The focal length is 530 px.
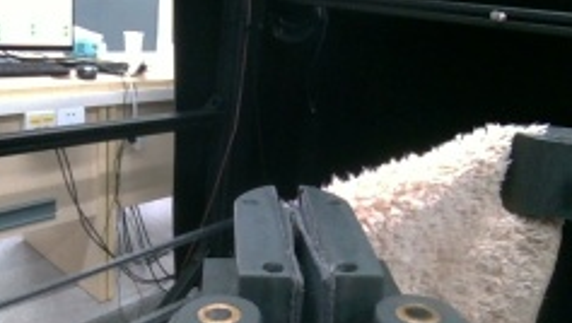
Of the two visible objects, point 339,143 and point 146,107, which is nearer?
point 339,143

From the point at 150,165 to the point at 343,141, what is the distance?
25.60 inches

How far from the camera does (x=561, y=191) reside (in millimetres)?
162

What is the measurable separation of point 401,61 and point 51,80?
923 millimetres

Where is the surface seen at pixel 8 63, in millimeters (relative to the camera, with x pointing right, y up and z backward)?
(-806, 285, -1471)

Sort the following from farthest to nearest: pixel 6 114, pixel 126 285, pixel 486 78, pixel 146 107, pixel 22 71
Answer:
pixel 126 285 > pixel 146 107 > pixel 22 71 > pixel 6 114 > pixel 486 78

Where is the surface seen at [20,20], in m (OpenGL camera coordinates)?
(-0.804, 0.428, -1.546)

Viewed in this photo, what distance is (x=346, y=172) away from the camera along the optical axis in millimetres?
1405

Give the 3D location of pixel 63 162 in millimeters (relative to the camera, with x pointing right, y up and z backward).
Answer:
(-636, -3, -1447)

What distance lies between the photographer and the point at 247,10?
1301 millimetres

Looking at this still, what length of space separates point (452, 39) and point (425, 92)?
0.409 feet

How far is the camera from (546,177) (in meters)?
0.162

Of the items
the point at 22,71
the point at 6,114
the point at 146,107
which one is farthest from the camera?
the point at 146,107

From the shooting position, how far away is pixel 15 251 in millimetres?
1886

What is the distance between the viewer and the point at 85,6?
4.431 m

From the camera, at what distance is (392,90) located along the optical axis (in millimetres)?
1287

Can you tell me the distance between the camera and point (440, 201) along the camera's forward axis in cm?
16.8

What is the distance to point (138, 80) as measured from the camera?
153.4 centimetres

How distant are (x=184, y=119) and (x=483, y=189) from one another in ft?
3.833

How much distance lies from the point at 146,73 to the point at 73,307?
790 mm

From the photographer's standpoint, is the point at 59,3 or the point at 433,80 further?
the point at 59,3

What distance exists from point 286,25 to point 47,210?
33.23 inches

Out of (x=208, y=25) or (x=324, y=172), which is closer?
(x=208, y=25)
